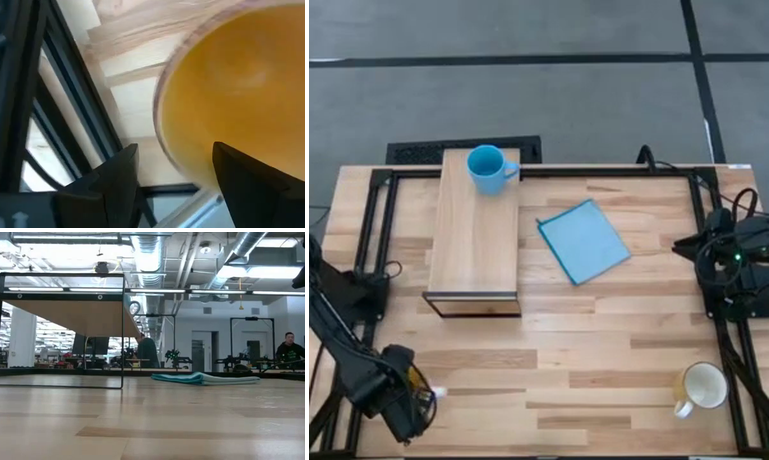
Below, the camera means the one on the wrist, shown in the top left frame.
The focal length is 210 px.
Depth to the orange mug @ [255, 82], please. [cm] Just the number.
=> 14.2
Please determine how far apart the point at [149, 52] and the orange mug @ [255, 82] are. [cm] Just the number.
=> 9.0
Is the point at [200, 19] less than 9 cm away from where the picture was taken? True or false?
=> False.
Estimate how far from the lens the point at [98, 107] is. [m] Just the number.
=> 0.213
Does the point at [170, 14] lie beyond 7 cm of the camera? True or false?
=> True.
